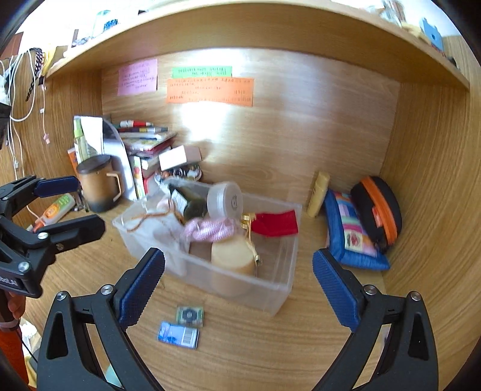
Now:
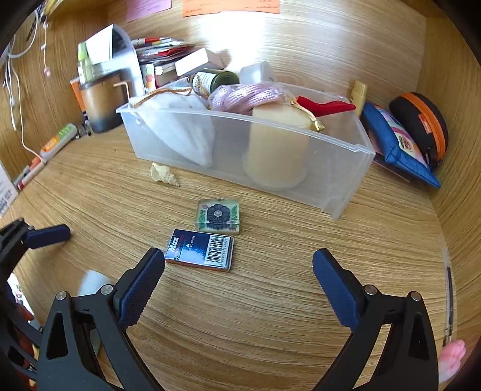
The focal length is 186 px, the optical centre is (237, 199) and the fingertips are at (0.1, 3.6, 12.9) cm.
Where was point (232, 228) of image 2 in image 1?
[198, 323]
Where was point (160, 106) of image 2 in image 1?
[146, 234]
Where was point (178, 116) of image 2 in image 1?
[160, 248]
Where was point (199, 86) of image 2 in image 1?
[175, 207]
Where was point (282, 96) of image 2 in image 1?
[235, 233]
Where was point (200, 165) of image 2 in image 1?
[178, 275]
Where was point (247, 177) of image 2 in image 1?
[210, 287]
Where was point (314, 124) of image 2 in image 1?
[254, 260]
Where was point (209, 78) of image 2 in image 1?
[182, 204]
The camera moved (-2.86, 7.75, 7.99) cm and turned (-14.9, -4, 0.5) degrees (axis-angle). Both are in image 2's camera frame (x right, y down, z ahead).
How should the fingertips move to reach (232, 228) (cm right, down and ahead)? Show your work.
Same point in image 1: (198, 323)
Lens distortion: too large to triangulate
Depth by eye ≈ 14.3 cm
Right of the camera = (x - centre x) · depth / focal length = (232 - 237) · 14.3 / 186 = -0.4 cm
Down from the camera = (y - centre y) · depth / focal length = (228 - 199) · 14.3 / 186 = 2.2 cm
Offset = (right, down, depth) - fingertips = (-0.4, 2.2, 14.3) - (0.1, 3.6, 12.9) = (-0.5, -1.4, 1.4) cm
Would the fingertips close on that exact spot? no
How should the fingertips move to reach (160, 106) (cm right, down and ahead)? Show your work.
Same point in image 1: (146, 234)
Lens distortion: too large to triangulate
Depth by eye ≈ 15.2 cm
Right of the camera ≈ -7.5 cm
Down from the camera ≈ -9.0 cm
Offset = (right, down, depth) - fingertips = (-7.5, -9.0, 15.2) - (0.1, 3.6, 12.9) = (-7.6, -12.6, 2.3) cm
Would the fingertips close on that exact spot? no
